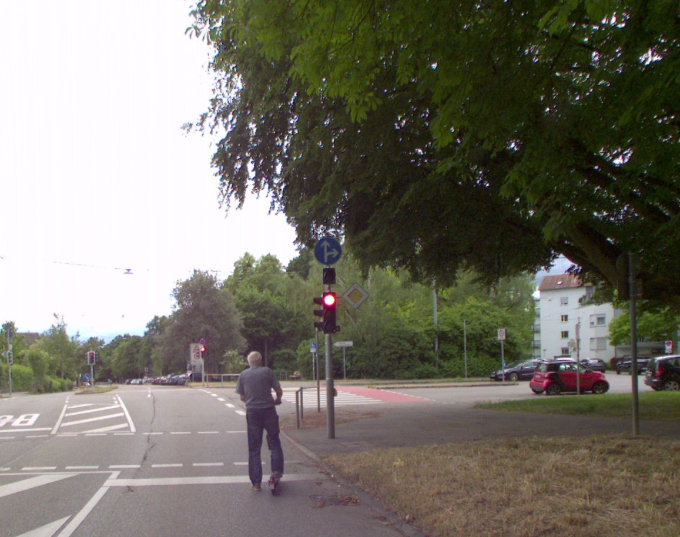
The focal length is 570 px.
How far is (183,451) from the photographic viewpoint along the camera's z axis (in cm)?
1017

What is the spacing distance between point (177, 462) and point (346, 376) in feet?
118

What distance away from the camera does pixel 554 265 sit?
768 inches

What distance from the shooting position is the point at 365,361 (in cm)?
4424

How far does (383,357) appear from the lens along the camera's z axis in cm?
4353

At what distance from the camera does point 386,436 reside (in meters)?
11.8

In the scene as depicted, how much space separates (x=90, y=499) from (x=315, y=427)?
28.6ft

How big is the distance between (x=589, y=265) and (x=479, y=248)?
267 centimetres

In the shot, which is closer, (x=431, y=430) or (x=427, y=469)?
(x=427, y=469)

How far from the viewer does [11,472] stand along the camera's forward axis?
25.2 feet

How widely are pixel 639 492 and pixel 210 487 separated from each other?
461 centimetres

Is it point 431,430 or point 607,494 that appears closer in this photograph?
point 607,494

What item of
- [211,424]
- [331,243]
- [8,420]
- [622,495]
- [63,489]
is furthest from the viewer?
[8,420]

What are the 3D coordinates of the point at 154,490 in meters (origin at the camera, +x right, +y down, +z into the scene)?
(-2.37, 2.79, 6.74)

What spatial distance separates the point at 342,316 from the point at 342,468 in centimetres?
4994

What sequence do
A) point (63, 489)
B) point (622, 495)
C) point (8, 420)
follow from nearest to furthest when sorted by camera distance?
point (622, 495)
point (63, 489)
point (8, 420)

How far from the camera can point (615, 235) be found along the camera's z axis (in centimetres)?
1671

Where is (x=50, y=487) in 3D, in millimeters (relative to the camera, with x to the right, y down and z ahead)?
(-3848, 2836, 6696)

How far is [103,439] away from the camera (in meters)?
11.9

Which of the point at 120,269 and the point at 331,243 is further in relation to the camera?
the point at 120,269

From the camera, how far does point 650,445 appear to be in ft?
27.6

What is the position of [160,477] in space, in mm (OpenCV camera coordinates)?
(-2577, 2946, 7572)

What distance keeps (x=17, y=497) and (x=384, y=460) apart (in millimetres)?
4800
